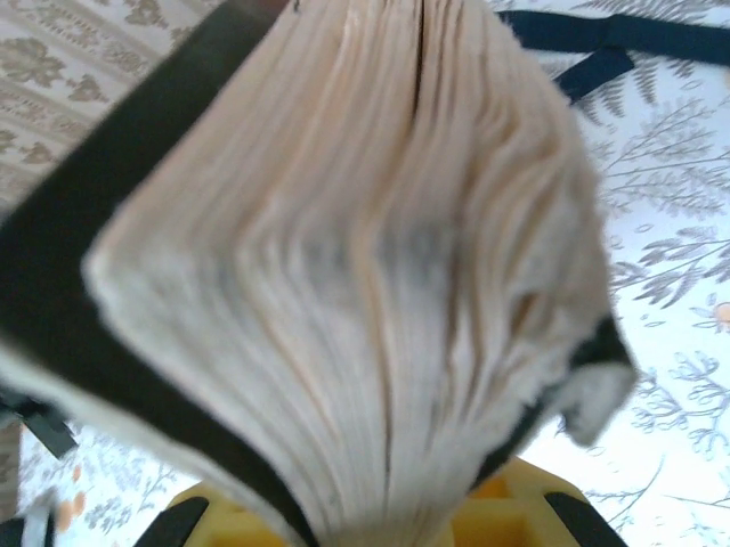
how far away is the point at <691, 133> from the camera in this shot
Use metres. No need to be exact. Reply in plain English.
The estimated depth of the point at <691, 133> from the camera is 0.26 metres.
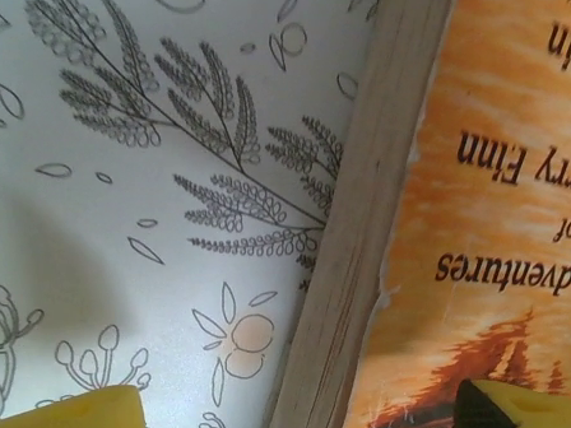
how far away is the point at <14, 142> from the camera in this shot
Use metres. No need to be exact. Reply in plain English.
The estimated depth of the point at <14, 142> from the camera is 0.09 metres.
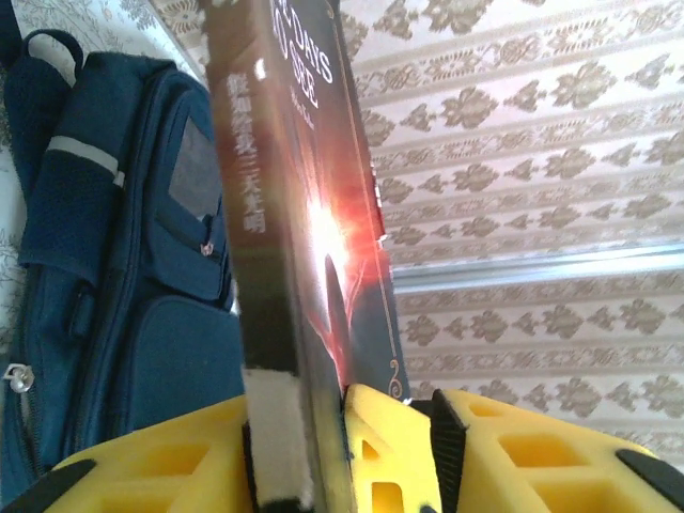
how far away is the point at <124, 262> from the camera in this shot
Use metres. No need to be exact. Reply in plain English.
The estimated depth of the point at <124, 262> from the camera is 0.27 metres.
